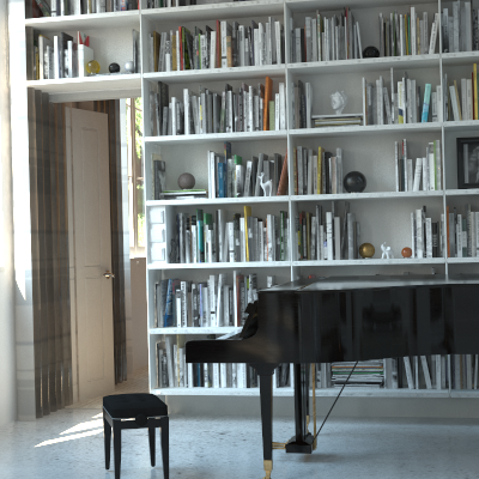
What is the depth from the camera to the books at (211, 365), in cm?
622.9
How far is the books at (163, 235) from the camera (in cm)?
626.6
